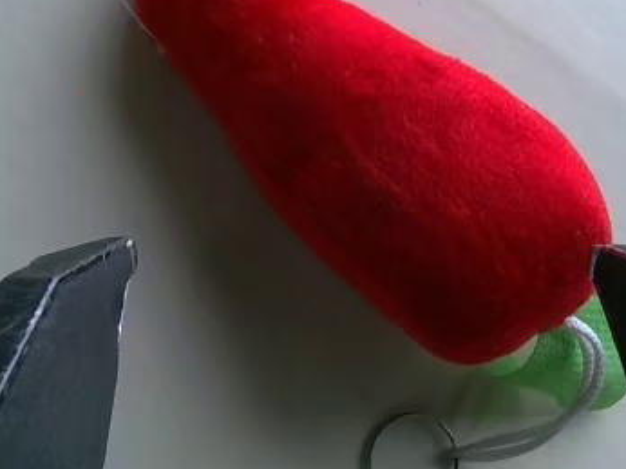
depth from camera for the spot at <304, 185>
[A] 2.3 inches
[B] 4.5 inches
B
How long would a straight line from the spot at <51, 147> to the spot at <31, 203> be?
0.5 inches
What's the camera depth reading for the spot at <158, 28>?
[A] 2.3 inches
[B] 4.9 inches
B
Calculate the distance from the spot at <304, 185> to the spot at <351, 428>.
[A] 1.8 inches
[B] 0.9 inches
A
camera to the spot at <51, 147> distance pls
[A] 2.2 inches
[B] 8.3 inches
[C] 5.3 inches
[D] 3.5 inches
C
